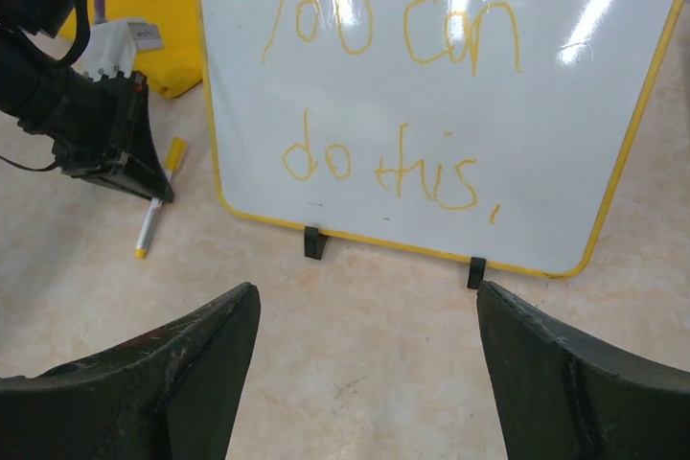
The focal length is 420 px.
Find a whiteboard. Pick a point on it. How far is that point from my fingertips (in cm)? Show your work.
Where the fingertips would meet: at (368, 290), depth ≈ 14.9 cm
Whiteboard: at (425, 120), depth ≈ 32.7 cm
Forward = object depth − fingertip depth = 32.7 − 14.9 = 17.8 cm
Right of the fingertips ≈ 4.0 cm
Down from the fingertips ≈ -10.9 cm
Total distance = √(forward² + right² + down²) = √(17.8² + 4.0² + (-10.9)²) = 21.3 cm
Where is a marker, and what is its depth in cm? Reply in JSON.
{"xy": [177, 146], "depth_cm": 47.6}
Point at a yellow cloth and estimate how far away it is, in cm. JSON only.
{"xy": [169, 64], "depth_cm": 51.8}
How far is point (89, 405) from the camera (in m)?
0.062
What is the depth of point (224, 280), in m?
0.409
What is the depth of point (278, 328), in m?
0.385
